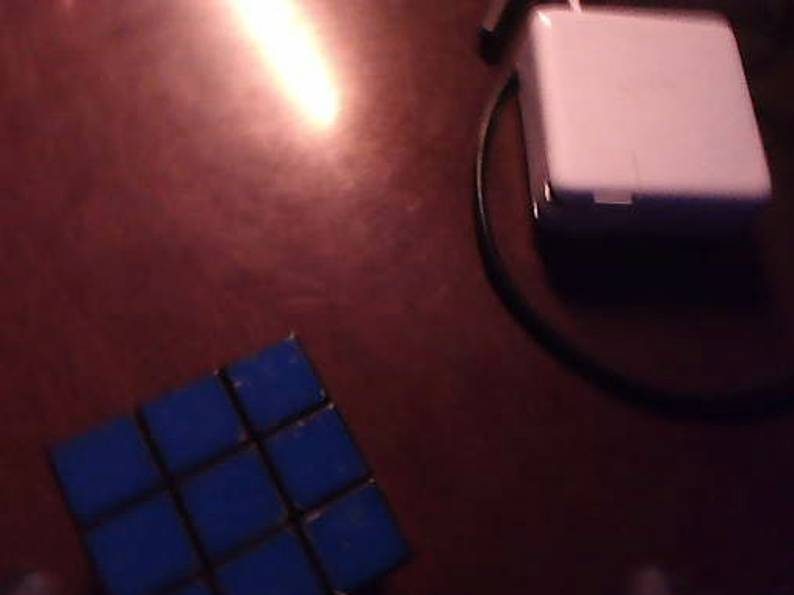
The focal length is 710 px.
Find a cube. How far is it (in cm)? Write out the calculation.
Location: (230, 506)
Opposite edges: (213, 468), (250, 537)
Size in pixels = sqrt((250 - 213)^2 + (537 - 468)^2) = 78 px
True size ≈ 1.6 cm
Distance from the camera = focal length * true size / size in pixels = 710 * 1.6 / 78 = 14.6 cm
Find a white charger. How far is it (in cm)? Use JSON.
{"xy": [644, 104], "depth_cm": 24.8}
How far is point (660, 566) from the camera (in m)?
0.217
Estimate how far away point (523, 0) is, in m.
0.298
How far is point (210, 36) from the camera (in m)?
0.270
